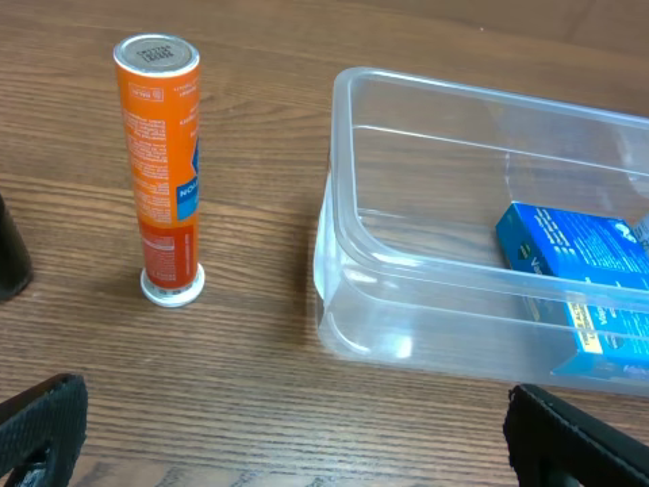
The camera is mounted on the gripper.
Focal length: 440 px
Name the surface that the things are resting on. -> A brown wood-grain surface
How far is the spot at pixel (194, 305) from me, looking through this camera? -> roughly 9.3 in
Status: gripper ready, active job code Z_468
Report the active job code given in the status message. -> The active job code is Z_468.
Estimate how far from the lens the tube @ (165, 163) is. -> roughly 6.3 in
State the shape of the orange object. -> A tall, narrow cylinder
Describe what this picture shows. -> An orange tube with a white base stands on a wooden surface beside a clear plastic bin holding a blue box, with black gripper fingers at the lower edges.
